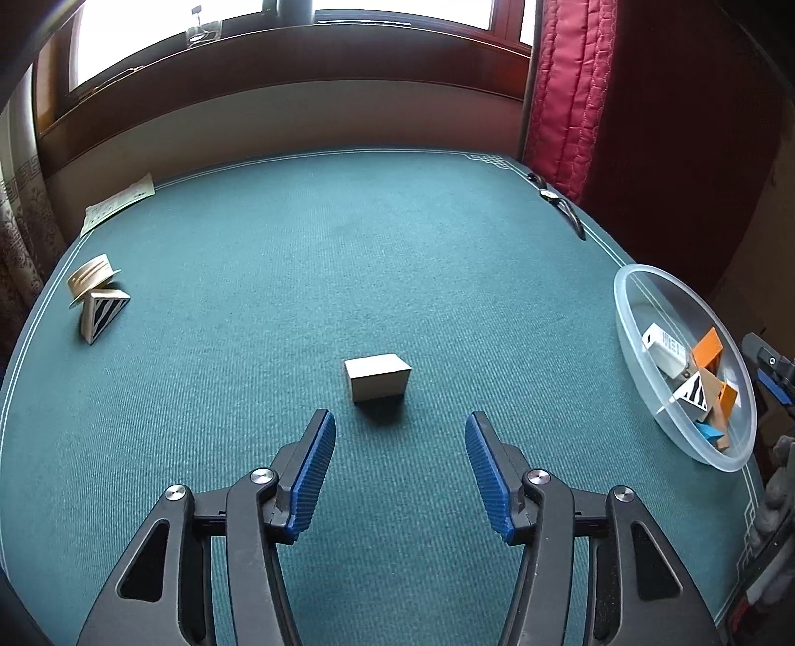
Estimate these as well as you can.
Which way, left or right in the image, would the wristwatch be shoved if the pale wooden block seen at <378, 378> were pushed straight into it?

right

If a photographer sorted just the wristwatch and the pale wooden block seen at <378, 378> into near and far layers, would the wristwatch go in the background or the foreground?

the background

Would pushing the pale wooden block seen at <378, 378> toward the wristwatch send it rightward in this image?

yes

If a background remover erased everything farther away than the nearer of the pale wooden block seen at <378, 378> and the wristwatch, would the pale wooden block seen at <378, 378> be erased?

no

